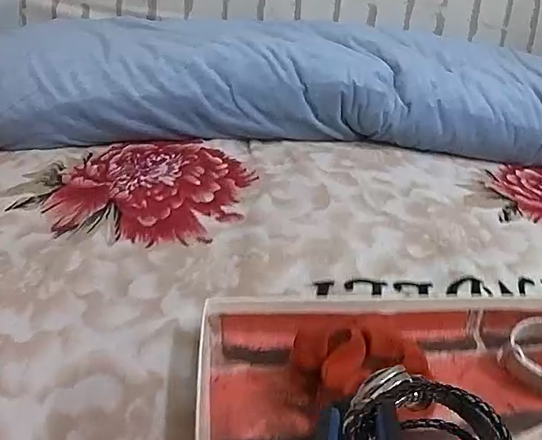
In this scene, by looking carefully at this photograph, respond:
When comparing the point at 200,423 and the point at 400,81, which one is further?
the point at 400,81

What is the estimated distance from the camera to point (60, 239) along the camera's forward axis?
45.8 centimetres

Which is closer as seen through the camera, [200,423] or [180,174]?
[200,423]

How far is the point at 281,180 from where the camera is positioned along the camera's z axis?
1.932 ft

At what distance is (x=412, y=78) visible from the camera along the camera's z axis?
2.288ft

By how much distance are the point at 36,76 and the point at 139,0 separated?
435mm

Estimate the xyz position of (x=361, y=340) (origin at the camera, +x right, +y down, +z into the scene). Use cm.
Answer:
(5.3, 7.1, 27.7)

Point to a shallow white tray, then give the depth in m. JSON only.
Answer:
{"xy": [201, 397], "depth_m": 0.258}

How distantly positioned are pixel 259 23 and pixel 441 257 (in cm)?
62.2

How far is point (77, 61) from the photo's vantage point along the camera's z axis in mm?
679

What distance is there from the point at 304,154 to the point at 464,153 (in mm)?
248

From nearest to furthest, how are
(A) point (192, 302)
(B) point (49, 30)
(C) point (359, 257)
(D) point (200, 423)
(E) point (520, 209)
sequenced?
(D) point (200, 423) < (A) point (192, 302) < (C) point (359, 257) < (E) point (520, 209) < (B) point (49, 30)

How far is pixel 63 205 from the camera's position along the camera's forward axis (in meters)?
0.52

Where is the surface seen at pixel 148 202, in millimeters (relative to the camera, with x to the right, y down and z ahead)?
(-134, -22, 523)

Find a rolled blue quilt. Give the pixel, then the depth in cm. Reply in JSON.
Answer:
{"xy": [325, 91], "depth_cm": 67.1}

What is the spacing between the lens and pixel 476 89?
69.9cm

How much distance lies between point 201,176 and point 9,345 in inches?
12.74

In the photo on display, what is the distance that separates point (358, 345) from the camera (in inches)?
10.82

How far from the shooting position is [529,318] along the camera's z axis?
0.35m
